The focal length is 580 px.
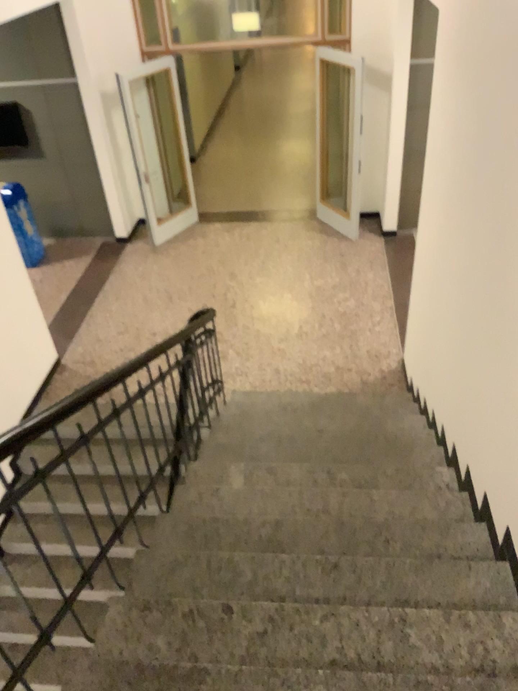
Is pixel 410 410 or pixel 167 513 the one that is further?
pixel 410 410

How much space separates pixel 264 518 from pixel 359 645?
95 centimetres

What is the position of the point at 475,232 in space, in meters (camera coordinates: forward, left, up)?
(2.78, -1.05, 0.51)

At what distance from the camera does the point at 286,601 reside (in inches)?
87.6

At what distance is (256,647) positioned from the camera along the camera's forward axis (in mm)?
2016

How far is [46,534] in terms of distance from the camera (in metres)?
1.94

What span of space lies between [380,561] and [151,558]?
3.26 ft

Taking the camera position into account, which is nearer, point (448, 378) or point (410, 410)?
point (448, 378)

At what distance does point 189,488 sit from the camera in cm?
328

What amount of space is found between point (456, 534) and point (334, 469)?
95cm

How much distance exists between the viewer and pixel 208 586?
2338 millimetres

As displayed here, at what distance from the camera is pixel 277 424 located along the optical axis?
14.5 ft

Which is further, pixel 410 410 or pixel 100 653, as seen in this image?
pixel 410 410

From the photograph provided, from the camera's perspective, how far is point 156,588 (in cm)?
231

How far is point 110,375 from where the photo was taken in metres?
2.30

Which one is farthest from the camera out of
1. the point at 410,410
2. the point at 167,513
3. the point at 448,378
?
the point at 410,410

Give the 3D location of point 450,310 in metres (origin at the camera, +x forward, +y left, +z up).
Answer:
(3.25, -1.09, 0.16)

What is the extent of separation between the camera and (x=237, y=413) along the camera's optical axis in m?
4.74

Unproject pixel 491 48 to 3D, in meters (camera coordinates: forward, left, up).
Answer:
(2.48, -1.01, 1.25)

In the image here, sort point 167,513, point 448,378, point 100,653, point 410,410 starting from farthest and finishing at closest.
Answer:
point 410,410
point 448,378
point 167,513
point 100,653

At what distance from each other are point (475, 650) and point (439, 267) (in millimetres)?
2247

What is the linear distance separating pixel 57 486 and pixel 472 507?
1913mm

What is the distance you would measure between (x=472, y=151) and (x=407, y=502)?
5.91ft
